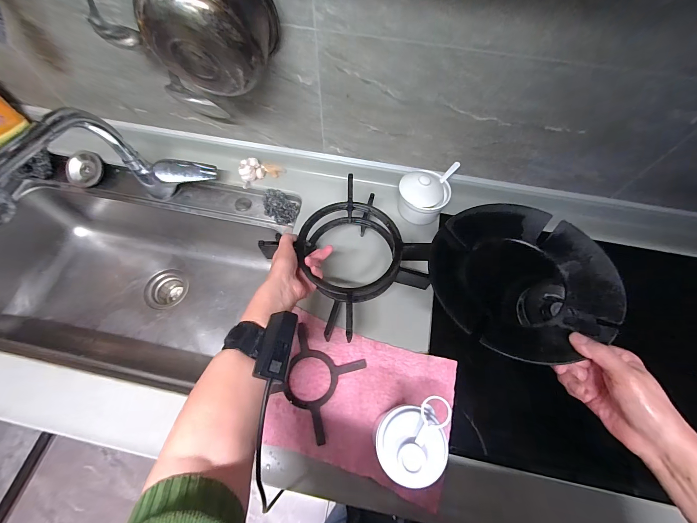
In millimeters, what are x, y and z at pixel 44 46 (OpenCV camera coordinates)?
(-540, -381, 523)

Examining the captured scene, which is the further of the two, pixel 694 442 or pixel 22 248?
pixel 22 248

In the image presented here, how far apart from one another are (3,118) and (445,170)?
95.3 centimetres

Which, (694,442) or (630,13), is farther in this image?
(630,13)

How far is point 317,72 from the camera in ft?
1.567

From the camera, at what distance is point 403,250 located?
46.7 cm

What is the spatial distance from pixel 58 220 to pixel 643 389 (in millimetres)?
1132

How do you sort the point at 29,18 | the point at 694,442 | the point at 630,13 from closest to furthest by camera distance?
1. the point at 694,442
2. the point at 630,13
3. the point at 29,18

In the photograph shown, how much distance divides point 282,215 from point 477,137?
0.402 metres

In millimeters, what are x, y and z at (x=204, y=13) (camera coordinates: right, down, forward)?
(-163, -279, 332)

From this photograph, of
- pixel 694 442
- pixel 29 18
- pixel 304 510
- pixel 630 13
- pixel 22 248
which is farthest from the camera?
pixel 304 510

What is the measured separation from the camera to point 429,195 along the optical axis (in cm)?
54.7

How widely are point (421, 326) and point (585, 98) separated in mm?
424

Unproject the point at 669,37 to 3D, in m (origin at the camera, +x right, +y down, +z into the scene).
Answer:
(0.386, -0.270, 0.355)

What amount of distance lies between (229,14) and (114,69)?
356 mm

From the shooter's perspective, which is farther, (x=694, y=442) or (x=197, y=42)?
(x=197, y=42)

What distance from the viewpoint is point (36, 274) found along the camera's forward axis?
2.382ft

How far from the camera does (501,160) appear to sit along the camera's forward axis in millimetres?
554

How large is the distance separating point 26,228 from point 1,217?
1.503 feet

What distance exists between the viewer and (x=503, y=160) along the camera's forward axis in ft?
1.809

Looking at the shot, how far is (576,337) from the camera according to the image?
315 mm

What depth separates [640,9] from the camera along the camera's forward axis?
340mm

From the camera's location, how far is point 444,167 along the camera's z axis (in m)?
0.585
